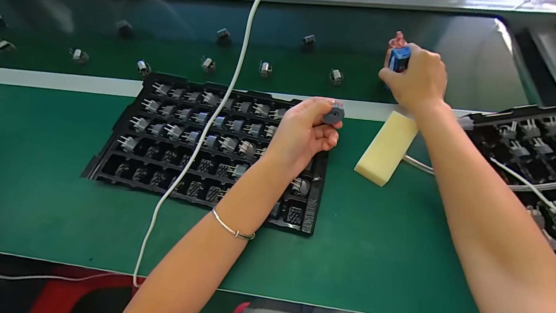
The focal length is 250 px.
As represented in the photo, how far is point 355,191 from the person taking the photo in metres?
0.383

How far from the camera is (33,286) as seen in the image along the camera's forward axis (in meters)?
0.530

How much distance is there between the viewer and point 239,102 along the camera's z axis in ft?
1.444

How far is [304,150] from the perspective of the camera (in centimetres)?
32.4

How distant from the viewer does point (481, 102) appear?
0.647 metres

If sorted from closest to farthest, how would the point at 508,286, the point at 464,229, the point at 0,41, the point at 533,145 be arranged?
the point at 508,286 < the point at 464,229 < the point at 533,145 < the point at 0,41

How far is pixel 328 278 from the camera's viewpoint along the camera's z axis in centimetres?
32.3

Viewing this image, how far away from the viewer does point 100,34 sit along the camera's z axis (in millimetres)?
1577

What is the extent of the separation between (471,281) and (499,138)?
0.245 m

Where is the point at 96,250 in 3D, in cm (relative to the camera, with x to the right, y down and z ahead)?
(-26.2, 13.6, 35.5)

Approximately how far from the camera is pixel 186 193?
1.232 ft

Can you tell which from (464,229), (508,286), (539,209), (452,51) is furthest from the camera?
(452,51)

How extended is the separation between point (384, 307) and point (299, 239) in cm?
12.9

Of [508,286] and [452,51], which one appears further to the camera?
[452,51]

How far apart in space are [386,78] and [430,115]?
11.2 cm

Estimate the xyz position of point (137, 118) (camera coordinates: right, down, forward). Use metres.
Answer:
(-0.239, -0.064, 0.421)

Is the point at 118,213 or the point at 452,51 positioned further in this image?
the point at 452,51

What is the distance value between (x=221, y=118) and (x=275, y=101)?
3.84 inches

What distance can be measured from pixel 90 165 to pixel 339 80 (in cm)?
44.8

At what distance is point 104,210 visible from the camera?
0.372 metres

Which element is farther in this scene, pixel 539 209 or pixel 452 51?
pixel 452 51

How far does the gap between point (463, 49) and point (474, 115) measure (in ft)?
1.518

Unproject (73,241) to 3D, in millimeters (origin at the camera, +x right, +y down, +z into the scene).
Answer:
(-295, 123, 355)
